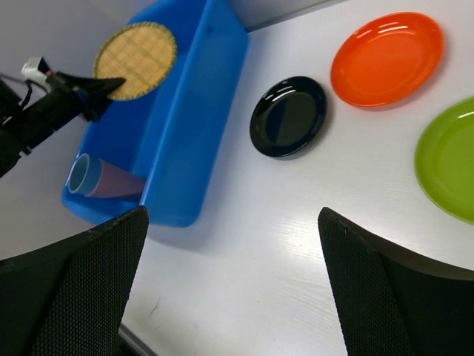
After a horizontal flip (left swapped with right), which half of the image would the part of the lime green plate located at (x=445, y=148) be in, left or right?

left

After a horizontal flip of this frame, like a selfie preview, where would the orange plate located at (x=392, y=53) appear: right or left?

left

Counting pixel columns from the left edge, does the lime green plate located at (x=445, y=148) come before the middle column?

no

